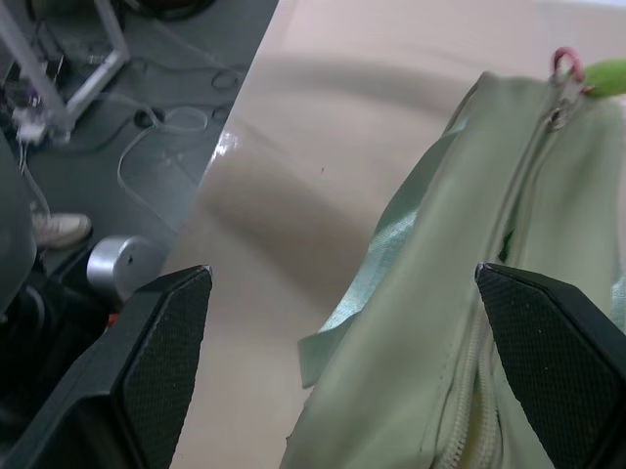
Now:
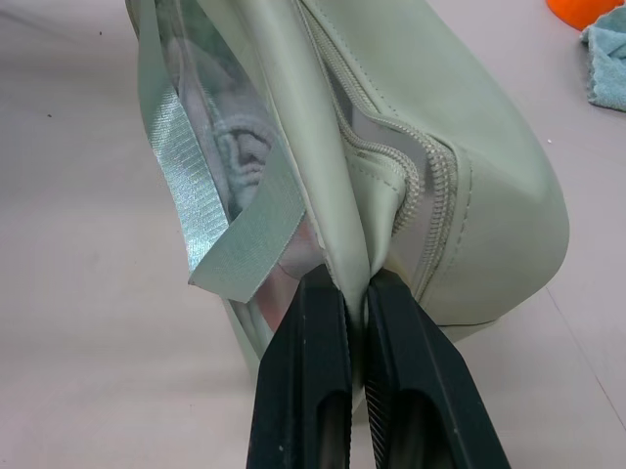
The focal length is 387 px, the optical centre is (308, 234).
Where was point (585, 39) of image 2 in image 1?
out of view
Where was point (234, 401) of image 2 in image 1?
out of view
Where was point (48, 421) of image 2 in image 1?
out of view
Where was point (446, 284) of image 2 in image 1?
out of view
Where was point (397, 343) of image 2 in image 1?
on the gripper
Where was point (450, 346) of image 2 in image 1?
on the gripper
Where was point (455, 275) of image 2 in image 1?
out of view
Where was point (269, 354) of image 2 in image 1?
on the gripper
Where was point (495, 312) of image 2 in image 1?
out of view
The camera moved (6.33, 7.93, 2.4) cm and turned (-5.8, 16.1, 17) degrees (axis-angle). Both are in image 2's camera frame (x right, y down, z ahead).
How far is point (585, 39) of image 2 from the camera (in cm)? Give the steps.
In image 1: out of view, so can't triangulate
Depth by eye ≈ 40.3 cm
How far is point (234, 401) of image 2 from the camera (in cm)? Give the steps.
In image 1: out of view, so can't triangulate
Depth by eye ≈ 18.7 cm
